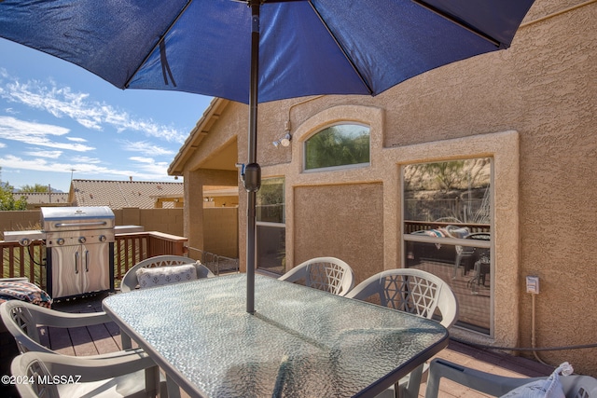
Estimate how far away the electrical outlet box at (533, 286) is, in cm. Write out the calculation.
Opposite edges: (532, 275), (532, 294)
True size ~ 17.5 cm
Apparent size = 294 - 275 = 19 px
Focal length ~ 320 px
Distance = focal length * true size / apparent size = 320 * 17.5 / 19 = 294.7 cm
